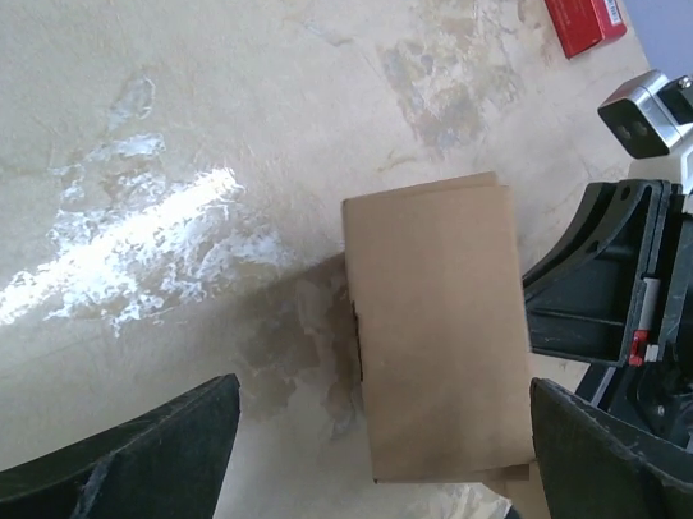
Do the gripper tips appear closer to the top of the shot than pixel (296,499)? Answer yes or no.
Yes.
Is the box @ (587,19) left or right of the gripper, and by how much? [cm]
right: 16.8
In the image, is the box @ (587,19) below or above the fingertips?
Above.
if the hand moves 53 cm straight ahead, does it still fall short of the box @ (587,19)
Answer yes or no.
No.
